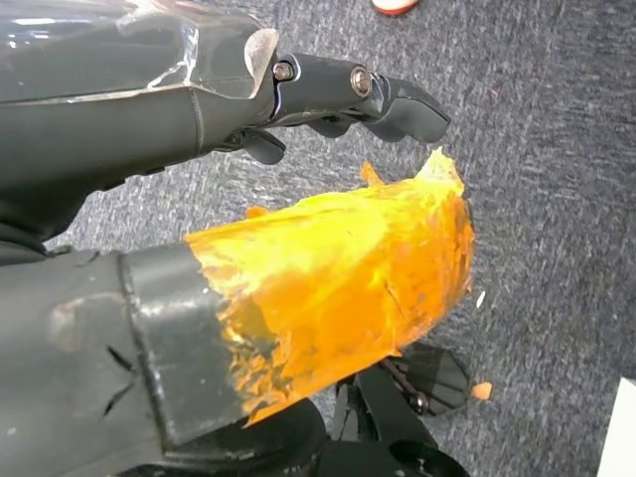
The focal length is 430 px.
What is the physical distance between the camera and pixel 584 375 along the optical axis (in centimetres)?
51.2

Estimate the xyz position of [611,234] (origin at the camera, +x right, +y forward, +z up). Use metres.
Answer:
(0.367, 0.515, 0.006)

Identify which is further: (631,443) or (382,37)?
(382,37)

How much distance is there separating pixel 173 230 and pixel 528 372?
2.010ft

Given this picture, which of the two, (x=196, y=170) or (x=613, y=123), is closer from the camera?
(x=613, y=123)

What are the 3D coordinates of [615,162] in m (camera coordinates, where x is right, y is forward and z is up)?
(0.375, 0.520, 0.096)

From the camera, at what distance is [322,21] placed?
0.695m

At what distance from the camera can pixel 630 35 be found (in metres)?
0.527

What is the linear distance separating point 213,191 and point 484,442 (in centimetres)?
57.1

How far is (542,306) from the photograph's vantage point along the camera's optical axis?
538 millimetres

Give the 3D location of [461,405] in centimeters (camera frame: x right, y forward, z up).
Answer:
(19.1, 55.7, -22.3)

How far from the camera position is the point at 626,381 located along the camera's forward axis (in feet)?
1.578

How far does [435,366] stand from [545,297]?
16.8 cm

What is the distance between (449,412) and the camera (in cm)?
56.9

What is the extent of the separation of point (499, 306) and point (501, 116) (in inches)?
10.20

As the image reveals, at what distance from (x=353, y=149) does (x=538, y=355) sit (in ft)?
1.275

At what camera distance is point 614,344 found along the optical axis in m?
0.503

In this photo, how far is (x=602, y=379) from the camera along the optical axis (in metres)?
0.504

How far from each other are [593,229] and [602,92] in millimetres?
177

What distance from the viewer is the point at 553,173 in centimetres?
54.7
